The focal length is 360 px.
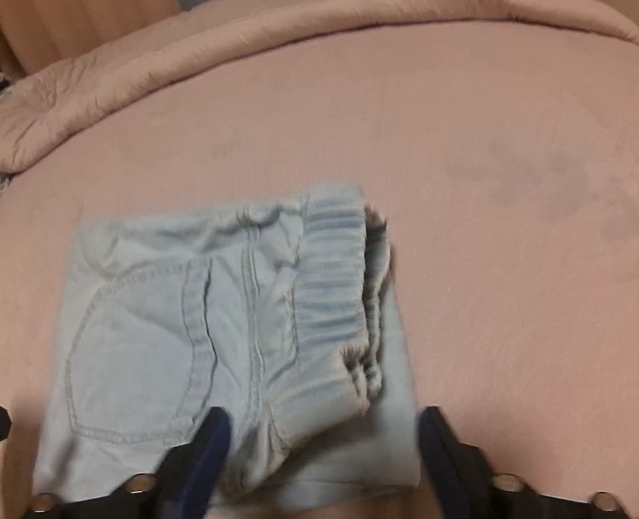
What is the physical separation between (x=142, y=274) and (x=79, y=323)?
2.49 inches

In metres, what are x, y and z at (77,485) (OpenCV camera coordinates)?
(-0.155, 0.131, 0.152)

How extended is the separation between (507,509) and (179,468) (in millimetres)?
80

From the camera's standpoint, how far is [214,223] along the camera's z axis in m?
0.203

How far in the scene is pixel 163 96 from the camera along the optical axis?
1.884ft

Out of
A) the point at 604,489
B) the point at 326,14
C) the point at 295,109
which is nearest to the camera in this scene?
the point at 604,489

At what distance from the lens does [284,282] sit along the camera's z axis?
6.29 inches

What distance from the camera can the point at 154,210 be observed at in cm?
30.9

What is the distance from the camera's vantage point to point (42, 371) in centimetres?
22.4

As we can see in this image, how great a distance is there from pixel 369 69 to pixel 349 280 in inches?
14.31

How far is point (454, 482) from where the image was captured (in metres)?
0.070

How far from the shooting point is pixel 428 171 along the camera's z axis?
247 millimetres

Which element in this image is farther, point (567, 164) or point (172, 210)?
point (172, 210)

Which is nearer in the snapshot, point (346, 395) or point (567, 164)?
point (346, 395)

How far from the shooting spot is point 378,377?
0.459 feet

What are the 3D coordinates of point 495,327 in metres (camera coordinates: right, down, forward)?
(0.087, 0.031, 0.160)

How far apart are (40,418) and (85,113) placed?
2.258 ft

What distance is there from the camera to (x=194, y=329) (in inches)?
7.26

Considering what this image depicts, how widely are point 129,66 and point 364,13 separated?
47.4 centimetres

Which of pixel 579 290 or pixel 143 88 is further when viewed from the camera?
pixel 143 88

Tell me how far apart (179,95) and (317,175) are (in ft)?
1.371

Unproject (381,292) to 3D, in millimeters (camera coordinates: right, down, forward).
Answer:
(32, 17, 186)

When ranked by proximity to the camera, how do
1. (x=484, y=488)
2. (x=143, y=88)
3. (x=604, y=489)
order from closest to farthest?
(x=484, y=488), (x=604, y=489), (x=143, y=88)
